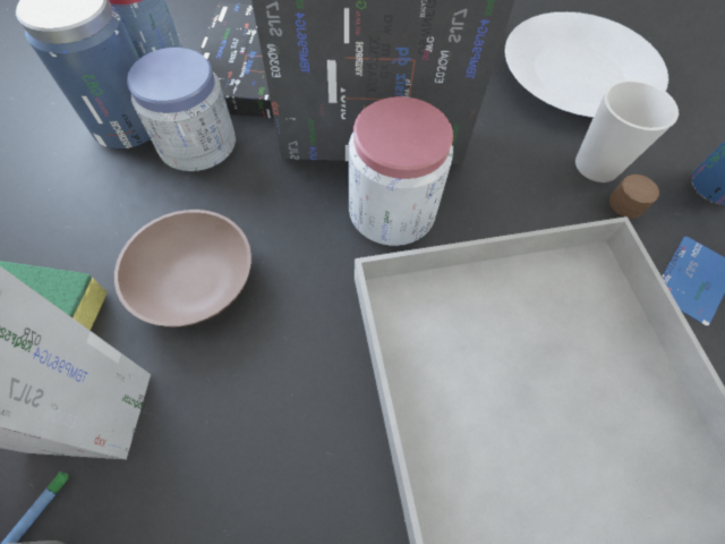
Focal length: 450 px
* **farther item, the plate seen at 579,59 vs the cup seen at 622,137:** the plate
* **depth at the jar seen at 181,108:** 42 cm
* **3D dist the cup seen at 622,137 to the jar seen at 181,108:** 42 cm
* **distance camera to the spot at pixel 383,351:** 40 cm
